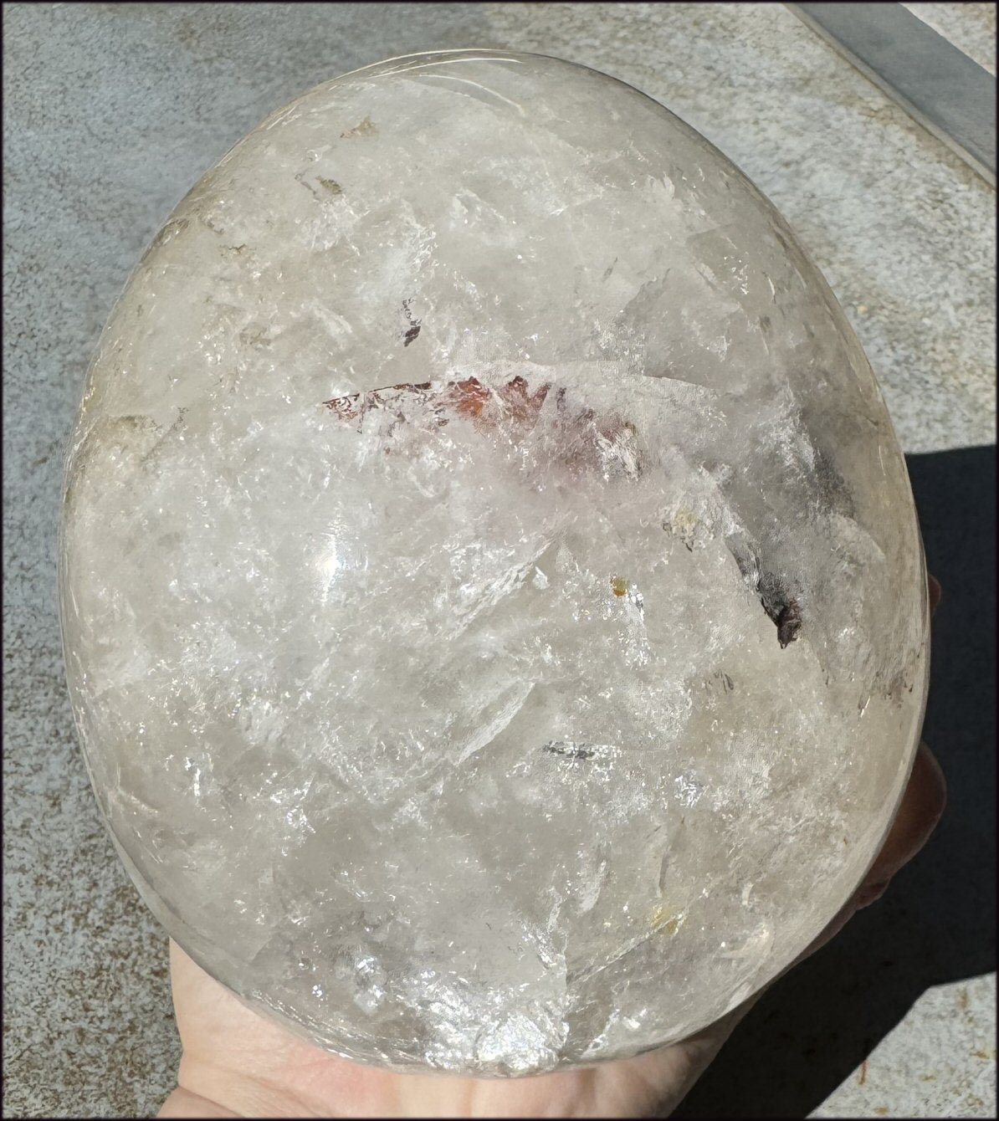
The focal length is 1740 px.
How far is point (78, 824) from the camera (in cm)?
33.7
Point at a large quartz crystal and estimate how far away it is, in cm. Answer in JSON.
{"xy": [492, 576], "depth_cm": 23.3}
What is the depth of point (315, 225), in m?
0.25
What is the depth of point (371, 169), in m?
0.25
